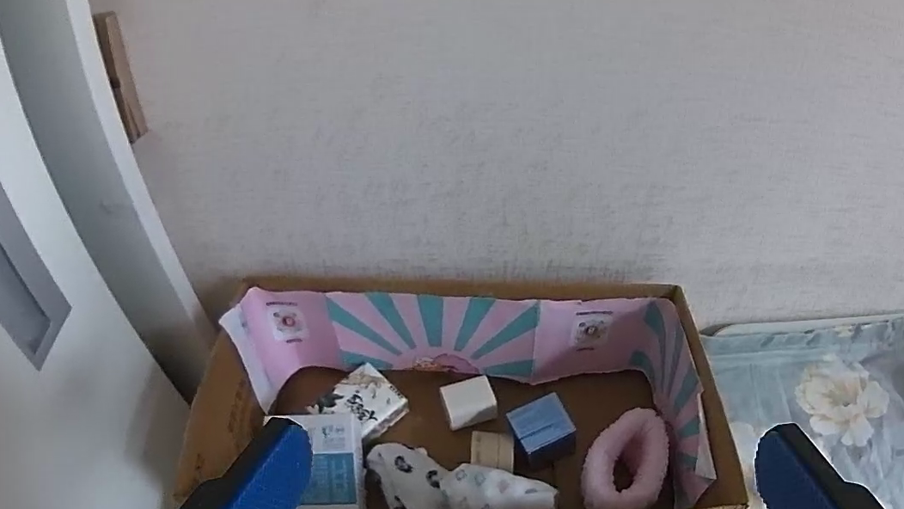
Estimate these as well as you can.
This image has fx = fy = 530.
Question: Which is it in the photo: is the cardboard box at [724, 438] to the left or to the right of the dark blue cube at [541, 429]?
Answer: Right.

Question: Going from the small beige jar at [492, 450] to the blue-and-white carton at [333, 468], what are the camera-frame left/right, up/down and forward/back distances? No need to be exact.
Answer: 10 cm to the left, 0 cm down, 5 cm back.

Question: Which way along the image's horizontal axis does the white block at [468, 403] need to go to meet the cardboard box at [724, 438]? Reply with left or right.
Answer: Right.

Question: Would the dark blue cube at [541, 429] be too wide to fit between fingers spread 2.1 cm apart? Answer yes or no.
Answer: Yes.

